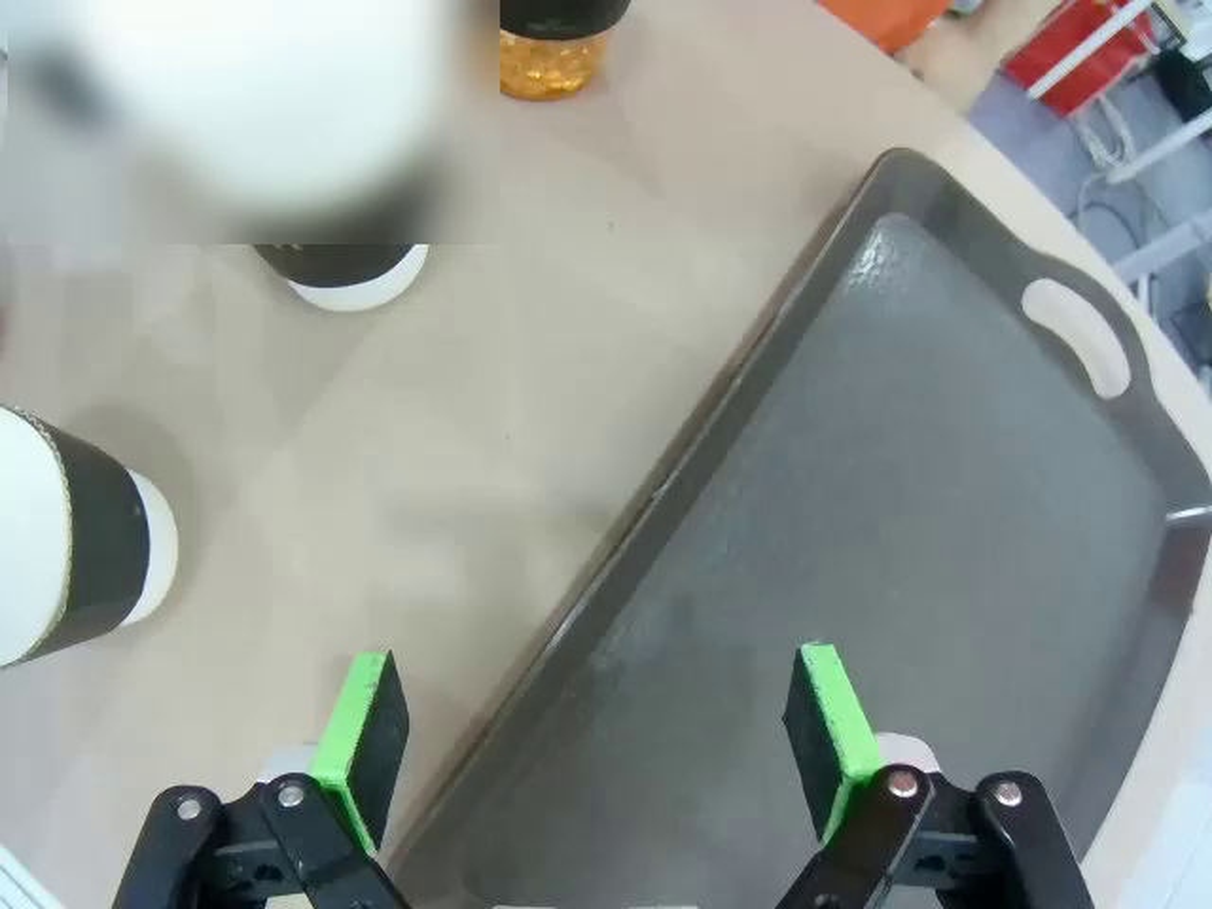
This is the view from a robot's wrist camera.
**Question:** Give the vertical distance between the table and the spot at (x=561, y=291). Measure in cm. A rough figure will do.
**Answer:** The spot at (x=561, y=291) is 0 centimetres above the table.

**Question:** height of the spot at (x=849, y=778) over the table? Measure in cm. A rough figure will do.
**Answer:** The spot at (x=849, y=778) is 16 centimetres above the table.

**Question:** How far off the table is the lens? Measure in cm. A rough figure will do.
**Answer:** The camera is 25 centimetres above the table.

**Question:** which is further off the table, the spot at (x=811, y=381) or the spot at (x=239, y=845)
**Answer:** Of the spot at (x=811, y=381) and the spot at (x=239, y=845), the spot at (x=239, y=845) is higher.

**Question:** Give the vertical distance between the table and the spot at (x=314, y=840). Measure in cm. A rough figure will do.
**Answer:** The spot at (x=314, y=840) is 16 centimetres above the table.

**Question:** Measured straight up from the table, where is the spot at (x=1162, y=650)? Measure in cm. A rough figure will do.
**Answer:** Measured up from the table, the spot at (x=1162, y=650) is at 2 centimetres.

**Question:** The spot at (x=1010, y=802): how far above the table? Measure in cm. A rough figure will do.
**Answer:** Measured up from the table, the spot at (x=1010, y=802) is at 18 centimetres.

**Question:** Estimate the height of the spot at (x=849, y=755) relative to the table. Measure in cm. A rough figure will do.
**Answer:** Relative to the table, the height of the spot at (x=849, y=755) is 16 centimetres.

